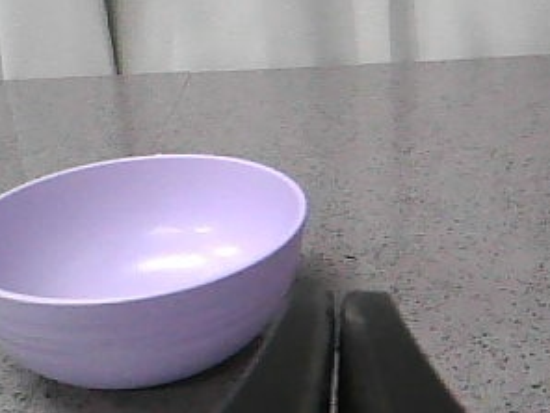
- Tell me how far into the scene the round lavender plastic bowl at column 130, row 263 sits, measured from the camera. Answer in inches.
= 16.3
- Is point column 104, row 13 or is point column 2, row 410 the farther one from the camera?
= point column 104, row 13
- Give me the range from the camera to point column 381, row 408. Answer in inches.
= 3.5
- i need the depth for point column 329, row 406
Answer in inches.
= 3.8
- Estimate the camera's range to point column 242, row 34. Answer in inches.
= 30.9
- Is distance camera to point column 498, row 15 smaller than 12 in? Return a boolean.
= False
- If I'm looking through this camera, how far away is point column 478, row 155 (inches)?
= 22.1
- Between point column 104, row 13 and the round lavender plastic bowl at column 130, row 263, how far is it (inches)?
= 16.3
